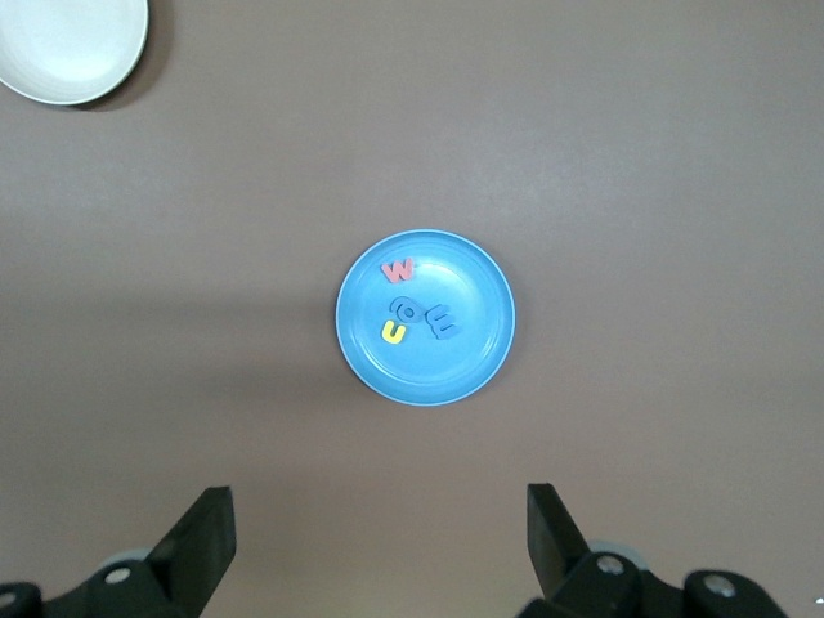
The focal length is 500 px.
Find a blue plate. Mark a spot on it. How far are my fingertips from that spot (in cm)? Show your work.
Where the fingertips would meet: pixel (381, 492), depth ≈ 16.4 cm
Blue plate: pixel (425, 316), depth ≈ 57.0 cm
Forward = object depth − fingertip depth = 57.0 − 16.4 = 40.6 cm
Right of the fingertips ≈ 2.3 cm
Down from the fingertips ≈ -5.4 cm
Total distance = √(forward² + right² + down²) = √(40.6² + 2.3² + (-5.4)²) = 41.0 cm
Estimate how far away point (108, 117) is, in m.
0.553
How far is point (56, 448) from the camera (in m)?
0.614
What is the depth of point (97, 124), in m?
0.554
